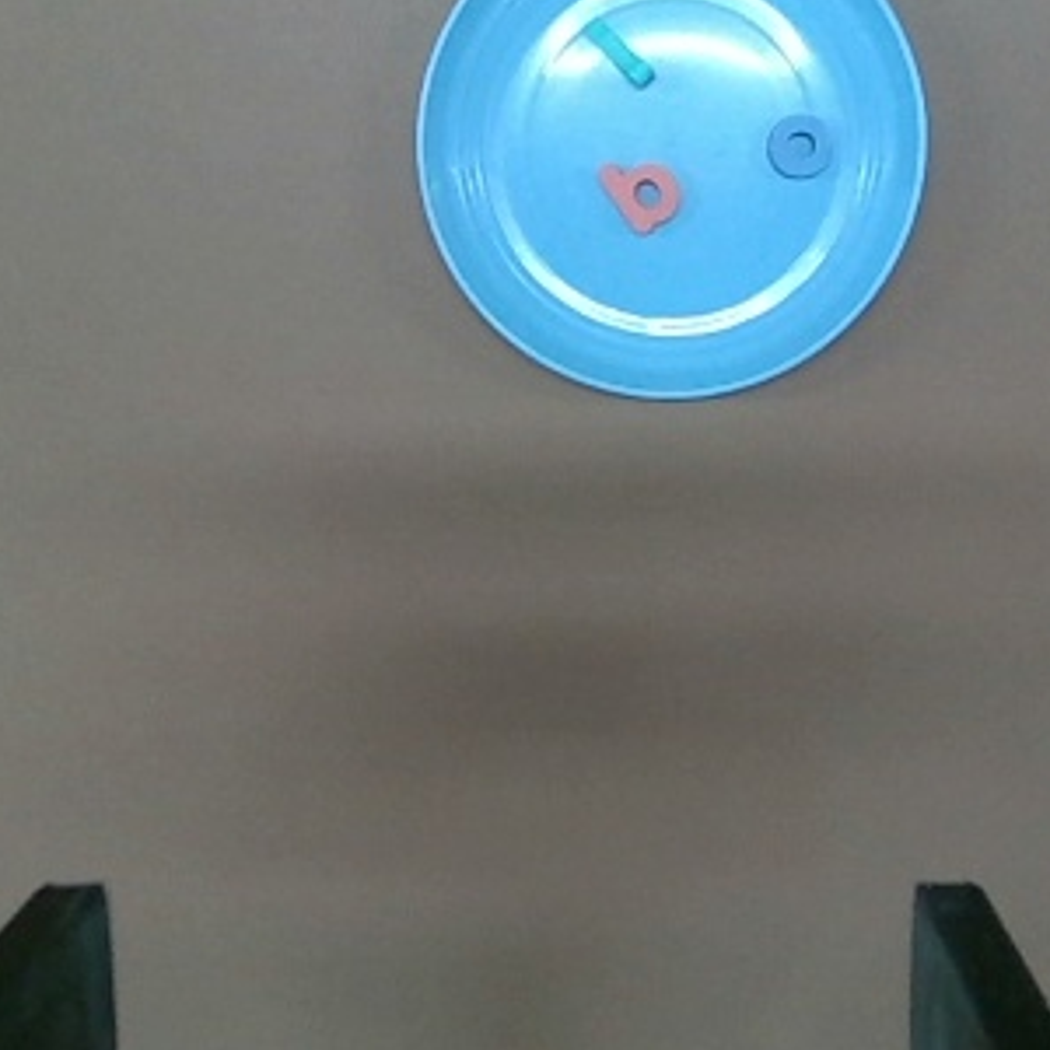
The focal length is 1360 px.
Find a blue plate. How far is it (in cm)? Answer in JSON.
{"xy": [673, 103], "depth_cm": 54.2}
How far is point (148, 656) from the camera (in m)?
0.593
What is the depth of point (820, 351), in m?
0.563
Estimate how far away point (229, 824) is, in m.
0.605
